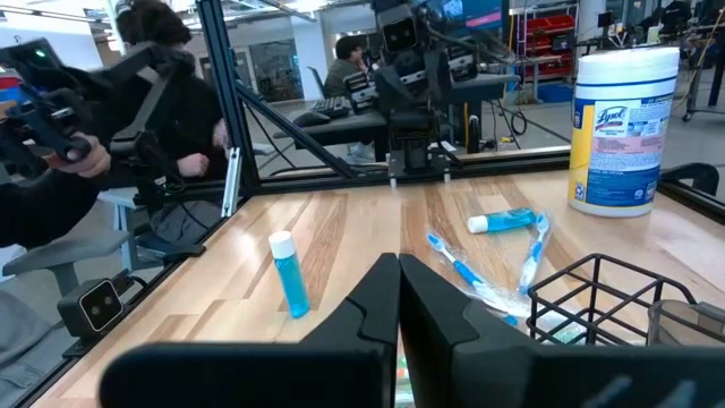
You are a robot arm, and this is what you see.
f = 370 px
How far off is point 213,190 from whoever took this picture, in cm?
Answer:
I'd estimate 79.8 centimetres.
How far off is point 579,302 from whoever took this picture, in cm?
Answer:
I'd estimate 36.0 centimetres.
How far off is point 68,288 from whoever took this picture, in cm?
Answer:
I'd estimate 86.4 centimetres.
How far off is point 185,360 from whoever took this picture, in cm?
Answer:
I'd estimate 3.5 centimetres.
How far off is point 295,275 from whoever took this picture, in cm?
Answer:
I'd estimate 37.6 centimetres.
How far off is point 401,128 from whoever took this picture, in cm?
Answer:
I'd estimate 71.4 centimetres.
